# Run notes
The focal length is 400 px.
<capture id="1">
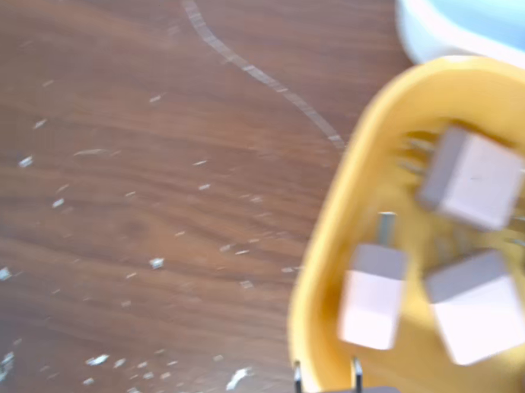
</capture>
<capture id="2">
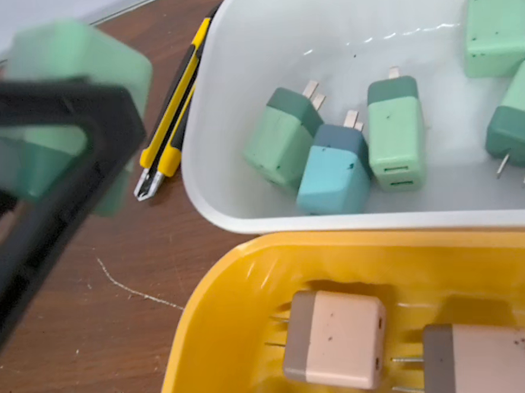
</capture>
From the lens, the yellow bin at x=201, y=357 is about 7.4 inches away.
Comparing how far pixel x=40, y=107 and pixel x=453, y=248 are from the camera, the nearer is pixel x=40, y=107.
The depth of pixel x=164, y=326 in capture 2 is 10.9 inches.
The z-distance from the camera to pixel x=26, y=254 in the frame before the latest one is 11.1 inches.
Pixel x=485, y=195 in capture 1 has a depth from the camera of 7.7 inches.
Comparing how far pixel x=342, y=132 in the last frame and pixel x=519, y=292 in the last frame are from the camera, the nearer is pixel x=519, y=292 in the last frame.
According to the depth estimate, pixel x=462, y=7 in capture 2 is 9.1 inches from the camera.
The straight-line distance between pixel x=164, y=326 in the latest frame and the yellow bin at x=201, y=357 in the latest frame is 3.8 inches.
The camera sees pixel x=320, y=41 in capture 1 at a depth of 10.5 inches.
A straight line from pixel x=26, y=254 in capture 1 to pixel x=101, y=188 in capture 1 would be 2.4 inches long.
